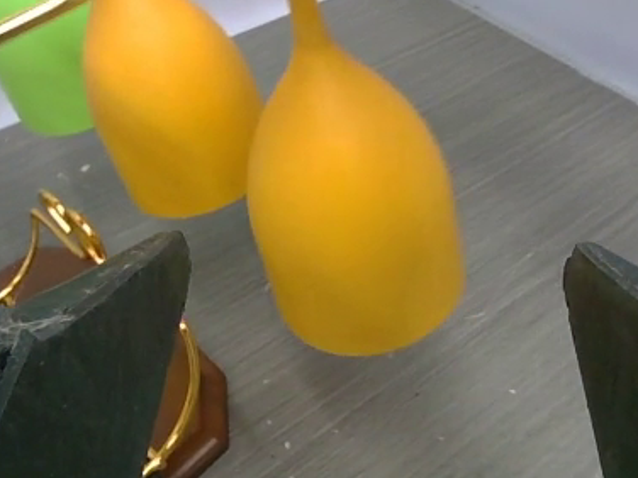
### Camera-to-point at [199, 156] range? Give it in cm.
around 30.9 cm

### The point at [416, 387] is how far from the point at [584, 150]? Give it in cm.
around 23.4 cm

### Checking: how far is the point at [280, 227] from my camera right now? Give it in cm.
around 23.5 cm

### Which is the more faraway one, the point at [584, 150] or the point at [416, 387]?
the point at [584, 150]

